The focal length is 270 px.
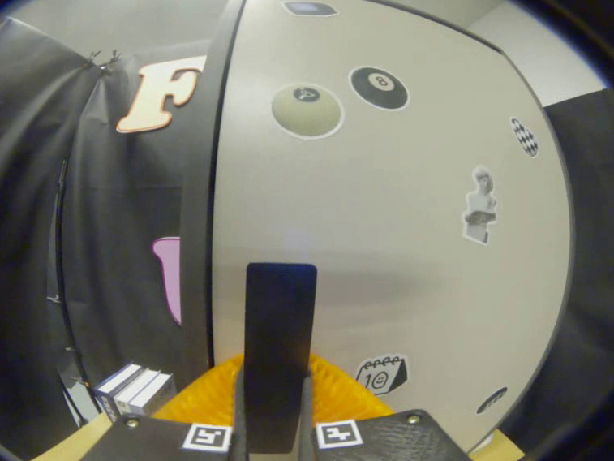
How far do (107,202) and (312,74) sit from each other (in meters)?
0.639

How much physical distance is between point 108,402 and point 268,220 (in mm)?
536

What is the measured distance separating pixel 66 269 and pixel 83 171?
0.313 m

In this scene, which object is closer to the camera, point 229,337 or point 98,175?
point 229,337

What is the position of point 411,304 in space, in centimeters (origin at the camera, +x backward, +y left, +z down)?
(-14.7, -6.5, 5.0)

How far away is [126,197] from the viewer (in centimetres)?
54.4

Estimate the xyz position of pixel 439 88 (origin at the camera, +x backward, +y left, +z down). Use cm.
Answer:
(-16.4, -10.9, -13.2)

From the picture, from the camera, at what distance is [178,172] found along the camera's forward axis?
1.854 ft

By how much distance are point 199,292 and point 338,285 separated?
0.073 metres

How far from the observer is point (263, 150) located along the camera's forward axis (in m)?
0.136

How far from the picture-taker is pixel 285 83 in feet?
0.461

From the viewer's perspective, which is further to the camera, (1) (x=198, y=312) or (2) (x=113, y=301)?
(2) (x=113, y=301)

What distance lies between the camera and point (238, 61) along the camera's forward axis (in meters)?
0.136

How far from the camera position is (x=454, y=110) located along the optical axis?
0.164 meters

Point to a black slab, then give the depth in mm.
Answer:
(280, 337), 104 mm

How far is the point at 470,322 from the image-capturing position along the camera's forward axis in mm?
158

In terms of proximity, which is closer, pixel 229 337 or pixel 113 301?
pixel 229 337

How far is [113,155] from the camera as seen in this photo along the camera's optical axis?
0.542 meters
